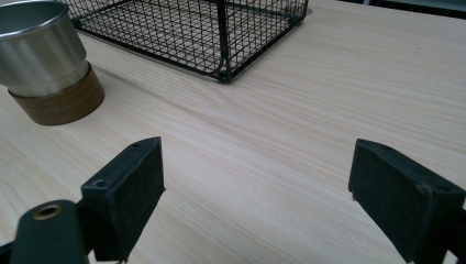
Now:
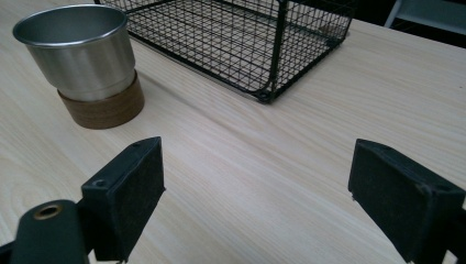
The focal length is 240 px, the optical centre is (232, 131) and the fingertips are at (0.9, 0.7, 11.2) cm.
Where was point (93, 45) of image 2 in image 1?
[32, 35]
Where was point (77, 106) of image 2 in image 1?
[29, 102]
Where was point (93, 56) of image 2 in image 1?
[35, 47]
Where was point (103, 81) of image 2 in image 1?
[52, 73]
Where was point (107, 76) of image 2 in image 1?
[54, 67]
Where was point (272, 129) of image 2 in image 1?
[231, 106]
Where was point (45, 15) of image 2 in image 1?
out of view
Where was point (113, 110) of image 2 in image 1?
[69, 103]
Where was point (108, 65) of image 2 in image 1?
[53, 55]
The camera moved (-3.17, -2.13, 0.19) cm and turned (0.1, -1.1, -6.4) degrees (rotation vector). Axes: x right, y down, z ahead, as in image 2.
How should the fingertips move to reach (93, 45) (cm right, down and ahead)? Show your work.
Match in image 1: (32, 35)
Lens distortion: small
Corrected for the turn = (32, 35) rotated by (-0.1, 1.1, 6.4) degrees = (51, 16)
Shift in x = 51 - 93 = -42 px
Pixels from centre = 51 - 232 = -181 px
Depth = (focal length * move right - pixels from centre * move ahead) / shift = (240 * (-3.17) - (-181) * 0.19) / (-42) = (-760.8 - (-34.39)) / (-42) = -726.41 / (-42) = 17.3 cm
Right of the camera = (x - centre x) * depth / focal length = (93 - 232) * 17.3 / 240 = -10.0 cm
Down from the camera = (y - centre y) * depth / focal length = (45 - 131) * 17.3 / 240 = -6.2 cm
Offset = (right, down, depth) - fingertips = (-10.0, -6.2, 17.3) - (0.9, 0.7, 11.2) = (-10.9, -6.9, 6.1) cm
If I closed now, would that point be between the fingertips? no
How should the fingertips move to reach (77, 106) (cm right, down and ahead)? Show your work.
Match in image 1: (29, 102)
Lens distortion: small
Corrected for the turn = (29, 102) rotated by (-0.1, 1.1, 6.4) degrees = (41, 81)
Shift in x = 41 - 77 = -36 px
Pixels from centre = 41 - 232 = -191 px
Depth = (focal length * move right - pixels from centre * move ahead) / shift = (240 * (-3.17) - (-191) * 0.19) / (-36) = (-760.8 - (-36.29)) / (-36) = -724.51 / (-36) = 20.1 cm
Right of the camera ~ -13.1 cm
Down from the camera ~ -2.2 cm
Offset = (right, down, depth) - fingertips = (-13.1, -2.2, 20.1) - (0.9, 0.7, 11.2) = (-14.0, -2.9, 8.9) cm
If I closed now, would that point be between the fingertips? no
